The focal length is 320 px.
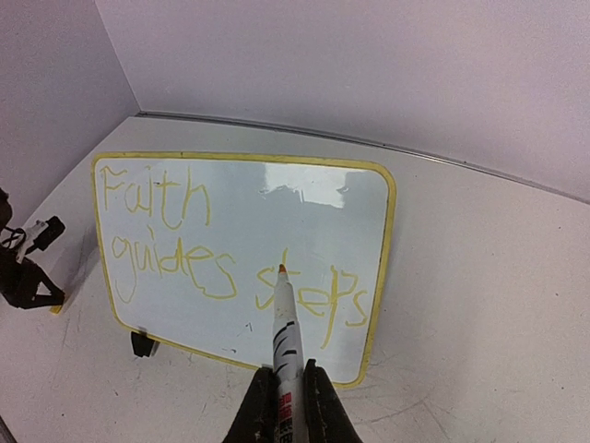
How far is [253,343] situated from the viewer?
29.0 cm

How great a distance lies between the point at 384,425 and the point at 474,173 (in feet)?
1.321

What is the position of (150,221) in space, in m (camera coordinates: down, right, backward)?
(-0.001, -0.131, -0.283)

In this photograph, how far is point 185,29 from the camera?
1.785ft

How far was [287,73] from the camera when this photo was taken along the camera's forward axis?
1.777 ft

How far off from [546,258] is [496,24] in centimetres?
33.1

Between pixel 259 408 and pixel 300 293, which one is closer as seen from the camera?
pixel 259 408

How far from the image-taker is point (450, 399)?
10.52 inches

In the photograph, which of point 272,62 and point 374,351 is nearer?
point 374,351

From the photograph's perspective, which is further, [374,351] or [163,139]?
[163,139]

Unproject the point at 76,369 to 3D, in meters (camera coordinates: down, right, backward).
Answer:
(0.203, -0.293, -0.338)

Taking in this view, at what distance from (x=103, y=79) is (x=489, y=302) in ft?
3.083

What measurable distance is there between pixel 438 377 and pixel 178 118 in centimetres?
74.7

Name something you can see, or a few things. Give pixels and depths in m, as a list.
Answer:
- whiteboard [240, 231]: 0.262 m
- white marker [288, 332]: 0.105 m

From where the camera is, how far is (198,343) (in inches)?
12.28

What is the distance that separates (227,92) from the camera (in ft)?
2.101

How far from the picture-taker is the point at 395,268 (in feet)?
1.243

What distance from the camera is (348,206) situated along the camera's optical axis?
0.235 meters
